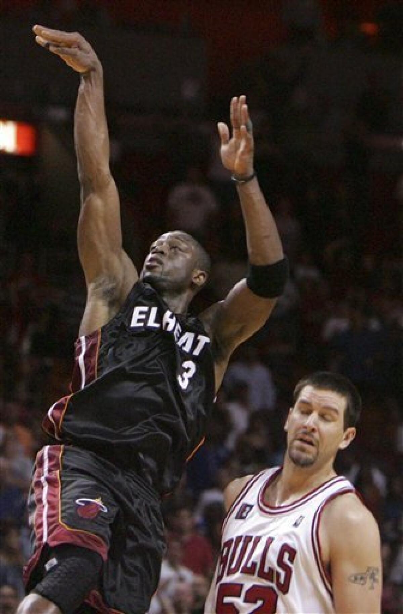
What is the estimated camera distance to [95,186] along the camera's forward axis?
10.7 m

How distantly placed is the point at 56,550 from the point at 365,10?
2960cm

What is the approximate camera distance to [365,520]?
9.04 metres

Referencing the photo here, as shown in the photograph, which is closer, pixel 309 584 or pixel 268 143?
pixel 309 584

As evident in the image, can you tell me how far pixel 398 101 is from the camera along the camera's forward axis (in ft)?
108

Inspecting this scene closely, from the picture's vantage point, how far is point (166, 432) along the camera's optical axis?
10.1 meters

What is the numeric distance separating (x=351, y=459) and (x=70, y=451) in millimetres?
12793

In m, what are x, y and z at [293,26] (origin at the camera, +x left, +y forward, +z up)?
(-1.16, 33.53, 3.55)

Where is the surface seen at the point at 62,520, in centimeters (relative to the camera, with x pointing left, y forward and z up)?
(49, 934, -75)

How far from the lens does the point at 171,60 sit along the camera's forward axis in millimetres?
31000

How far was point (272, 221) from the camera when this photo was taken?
34.3ft

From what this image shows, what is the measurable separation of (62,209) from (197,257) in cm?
1651

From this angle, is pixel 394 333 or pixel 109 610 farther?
pixel 394 333

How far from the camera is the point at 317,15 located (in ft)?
112

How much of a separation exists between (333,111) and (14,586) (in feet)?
54.5

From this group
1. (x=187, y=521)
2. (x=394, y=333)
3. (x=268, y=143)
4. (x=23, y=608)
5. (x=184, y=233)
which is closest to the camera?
(x=23, y=608)

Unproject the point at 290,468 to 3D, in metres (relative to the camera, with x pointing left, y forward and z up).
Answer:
(-0.33, 9.70, -0.59)

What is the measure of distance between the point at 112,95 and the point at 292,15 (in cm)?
458

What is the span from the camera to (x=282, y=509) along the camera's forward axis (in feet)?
31.3

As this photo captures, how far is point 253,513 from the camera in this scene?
9664mm

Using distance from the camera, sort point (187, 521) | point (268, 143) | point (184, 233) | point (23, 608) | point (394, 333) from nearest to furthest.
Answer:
point (23, 608) → point (184, 233) → point (187, 521) → point (394, 333) → point (268, 143)

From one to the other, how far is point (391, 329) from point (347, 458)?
3.16m
